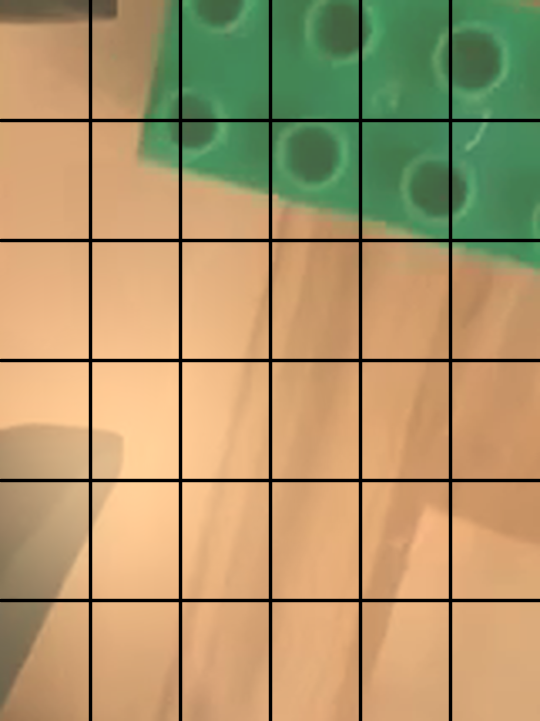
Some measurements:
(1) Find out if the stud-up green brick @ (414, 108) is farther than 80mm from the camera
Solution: Yes
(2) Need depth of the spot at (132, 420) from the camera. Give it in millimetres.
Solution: 182mm
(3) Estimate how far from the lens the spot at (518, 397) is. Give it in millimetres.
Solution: 165mm
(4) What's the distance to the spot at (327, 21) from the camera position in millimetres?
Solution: 129mm
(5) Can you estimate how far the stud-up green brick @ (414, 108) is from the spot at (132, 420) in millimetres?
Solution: 76mm
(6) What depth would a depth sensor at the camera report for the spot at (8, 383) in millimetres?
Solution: 185mm
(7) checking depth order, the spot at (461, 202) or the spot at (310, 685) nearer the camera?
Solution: The spot at (461, 202)
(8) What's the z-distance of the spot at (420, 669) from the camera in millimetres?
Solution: 184mm
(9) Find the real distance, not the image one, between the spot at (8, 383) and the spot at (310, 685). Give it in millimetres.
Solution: 69mm
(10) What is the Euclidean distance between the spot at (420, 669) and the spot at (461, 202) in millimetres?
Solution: 84mm
